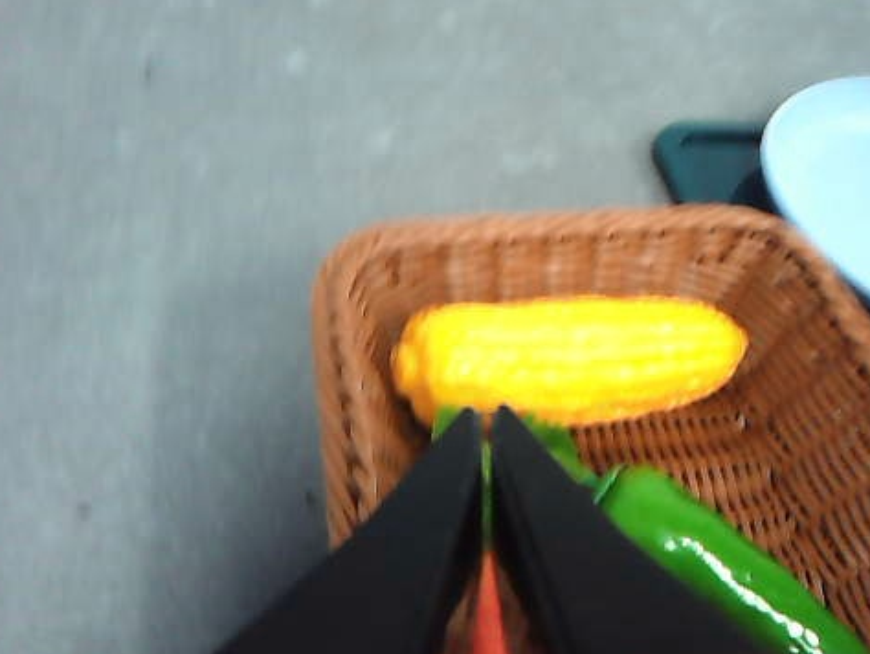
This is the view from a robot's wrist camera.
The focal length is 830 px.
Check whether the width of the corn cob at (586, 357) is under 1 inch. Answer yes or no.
No
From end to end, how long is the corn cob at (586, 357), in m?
0.13
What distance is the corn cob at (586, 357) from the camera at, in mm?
289
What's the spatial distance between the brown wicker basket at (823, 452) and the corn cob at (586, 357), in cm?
10
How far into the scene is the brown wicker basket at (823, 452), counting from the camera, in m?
0.30
